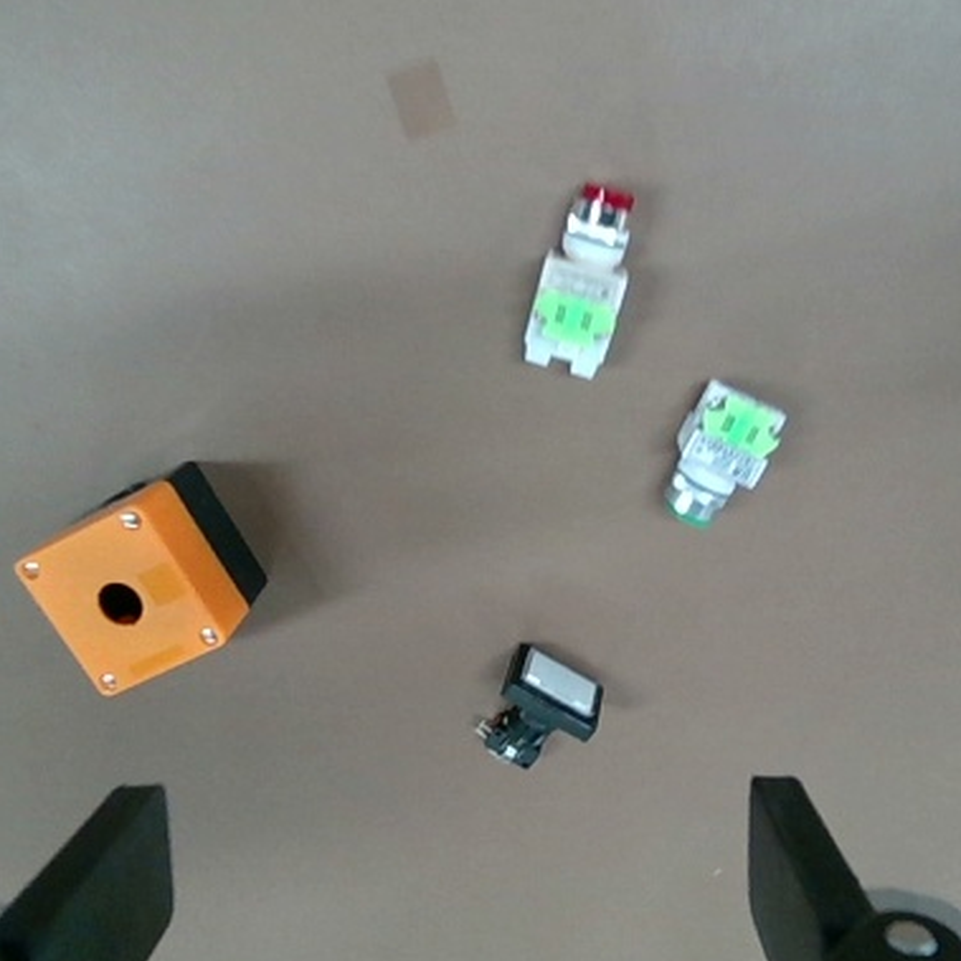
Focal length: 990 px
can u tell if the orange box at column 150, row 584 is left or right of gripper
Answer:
Left
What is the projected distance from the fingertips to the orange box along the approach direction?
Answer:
About 275 millimetres
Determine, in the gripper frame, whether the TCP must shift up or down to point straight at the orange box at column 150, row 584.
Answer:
Down
